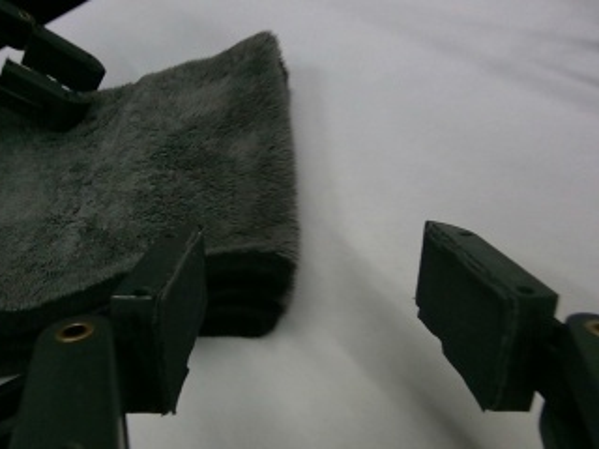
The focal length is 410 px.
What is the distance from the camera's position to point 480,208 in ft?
0.509

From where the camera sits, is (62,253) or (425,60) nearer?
(62,253)

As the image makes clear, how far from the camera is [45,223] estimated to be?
0.166 m

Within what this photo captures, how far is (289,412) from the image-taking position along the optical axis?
0.420ft

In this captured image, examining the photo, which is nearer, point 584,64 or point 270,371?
point 270,371

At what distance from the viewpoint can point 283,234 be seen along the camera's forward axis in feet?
0.481

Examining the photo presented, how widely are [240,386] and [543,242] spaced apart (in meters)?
0.114

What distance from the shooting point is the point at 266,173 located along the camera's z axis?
0.165m

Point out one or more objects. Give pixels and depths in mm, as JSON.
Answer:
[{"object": "towel", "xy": [115, 188], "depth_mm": 167}]

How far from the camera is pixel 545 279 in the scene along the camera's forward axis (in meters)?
0.136

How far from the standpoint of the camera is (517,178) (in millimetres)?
159

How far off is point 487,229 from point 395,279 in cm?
3.8

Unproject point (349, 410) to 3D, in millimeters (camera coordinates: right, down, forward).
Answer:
(15, 57, 125)

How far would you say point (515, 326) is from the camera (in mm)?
69

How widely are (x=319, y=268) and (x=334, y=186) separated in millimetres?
40

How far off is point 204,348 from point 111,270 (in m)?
0.043

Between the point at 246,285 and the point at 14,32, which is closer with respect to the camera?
the point at 246,285

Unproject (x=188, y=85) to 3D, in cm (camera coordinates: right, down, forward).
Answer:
(-5.6, -7.0, 20.1)
